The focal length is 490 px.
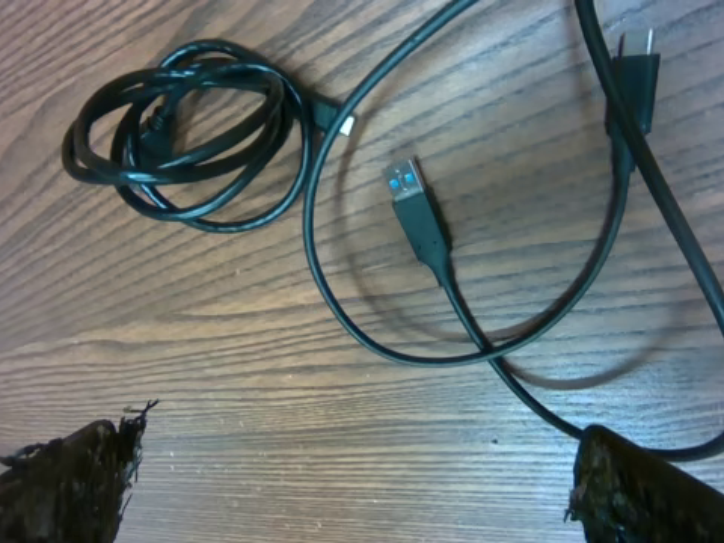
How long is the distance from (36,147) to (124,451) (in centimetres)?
22.0

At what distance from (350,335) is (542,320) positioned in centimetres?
8.0

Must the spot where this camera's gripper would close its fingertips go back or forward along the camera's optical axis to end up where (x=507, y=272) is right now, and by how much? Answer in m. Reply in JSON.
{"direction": "forward", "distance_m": 0.086}

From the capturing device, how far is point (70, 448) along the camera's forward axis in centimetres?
7.6

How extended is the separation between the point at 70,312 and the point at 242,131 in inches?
7.92

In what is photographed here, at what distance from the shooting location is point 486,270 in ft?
0.603

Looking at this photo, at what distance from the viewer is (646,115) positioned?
0.146m

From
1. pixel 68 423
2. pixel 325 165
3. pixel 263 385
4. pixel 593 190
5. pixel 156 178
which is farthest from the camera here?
pixel 68 423

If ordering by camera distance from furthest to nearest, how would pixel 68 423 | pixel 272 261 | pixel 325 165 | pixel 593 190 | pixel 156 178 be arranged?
1. pixel 68 423
2. pixel 272 261
3. pixel 325 165
4. pixel 593 190
5. pixel 156 178

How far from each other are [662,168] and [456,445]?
136 millimetres

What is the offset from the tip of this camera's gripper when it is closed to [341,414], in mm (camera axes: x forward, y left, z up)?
(137, 9, -33)

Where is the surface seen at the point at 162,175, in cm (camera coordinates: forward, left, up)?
(13.9, 5.7, 2.7)

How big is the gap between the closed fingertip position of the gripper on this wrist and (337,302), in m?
0.113

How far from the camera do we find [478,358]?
7.58 inches

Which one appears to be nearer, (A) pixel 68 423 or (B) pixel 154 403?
(B) pixel 154 403

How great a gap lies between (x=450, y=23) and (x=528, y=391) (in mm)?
138

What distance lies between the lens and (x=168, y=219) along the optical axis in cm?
16.5

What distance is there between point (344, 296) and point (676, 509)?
15.3 centimetres

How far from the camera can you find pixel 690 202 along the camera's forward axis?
153mm

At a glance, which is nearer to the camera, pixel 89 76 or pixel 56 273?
pixel 89 76

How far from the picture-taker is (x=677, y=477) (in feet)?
0.233

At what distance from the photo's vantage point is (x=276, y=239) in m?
0.213

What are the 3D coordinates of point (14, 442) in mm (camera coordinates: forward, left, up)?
(354, 255, -126)

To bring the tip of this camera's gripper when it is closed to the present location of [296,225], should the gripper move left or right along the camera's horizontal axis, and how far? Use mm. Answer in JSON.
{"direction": "left", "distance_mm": 27}

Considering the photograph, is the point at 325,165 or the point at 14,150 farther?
the point at 14,150

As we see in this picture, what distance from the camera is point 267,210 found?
209mm

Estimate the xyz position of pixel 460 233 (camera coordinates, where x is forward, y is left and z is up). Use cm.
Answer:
(18.2, -3.7, 1.4)
